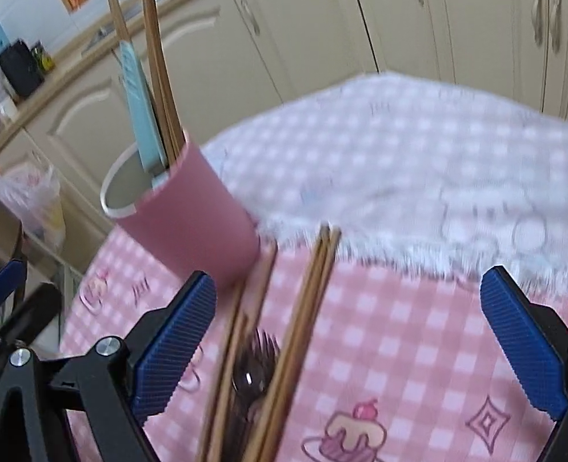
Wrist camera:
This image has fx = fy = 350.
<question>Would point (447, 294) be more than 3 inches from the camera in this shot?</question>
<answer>Yes.</answer>
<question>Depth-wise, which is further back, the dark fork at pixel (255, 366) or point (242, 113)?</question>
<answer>point (242, 113)</answer>
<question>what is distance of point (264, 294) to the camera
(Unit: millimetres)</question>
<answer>265 millimetres.</answer>
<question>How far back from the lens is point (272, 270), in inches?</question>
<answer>It's 10.8 inches away.</answer>
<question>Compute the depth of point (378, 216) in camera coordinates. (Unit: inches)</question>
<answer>It's roughly 10.1 inches from the lens.</answer>
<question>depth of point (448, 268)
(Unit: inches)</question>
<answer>The camera is 8.2 inches from point (448, 268).</answer>
